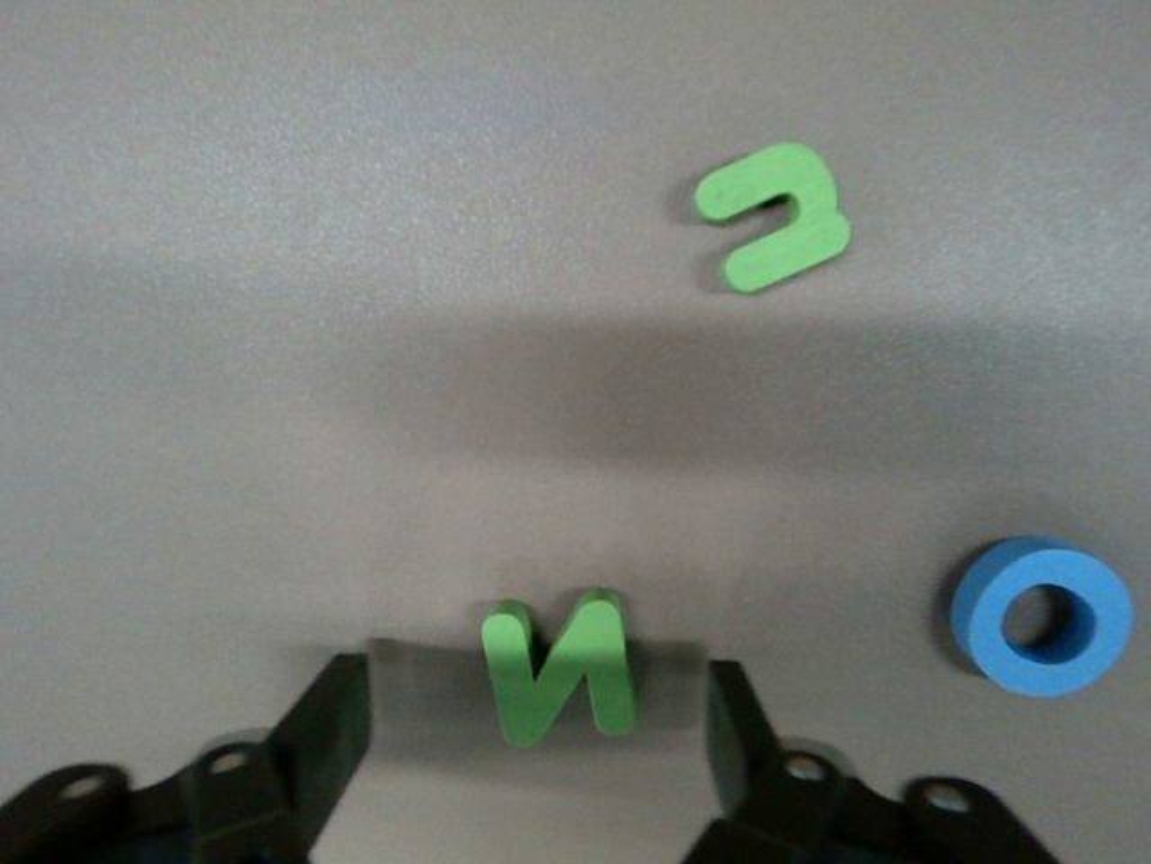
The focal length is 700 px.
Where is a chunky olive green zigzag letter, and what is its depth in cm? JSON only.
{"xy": [588, 648], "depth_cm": 14.7}
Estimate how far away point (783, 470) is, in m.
0.146
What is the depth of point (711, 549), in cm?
14.9
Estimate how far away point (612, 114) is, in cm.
13.3
